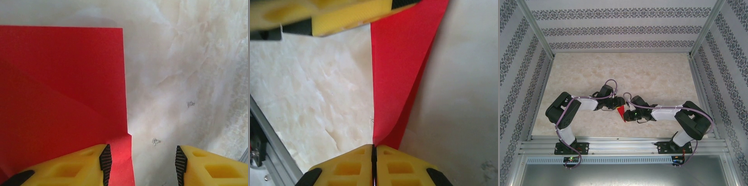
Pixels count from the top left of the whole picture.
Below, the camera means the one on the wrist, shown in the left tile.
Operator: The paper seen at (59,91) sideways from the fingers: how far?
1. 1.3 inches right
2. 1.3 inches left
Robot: 2
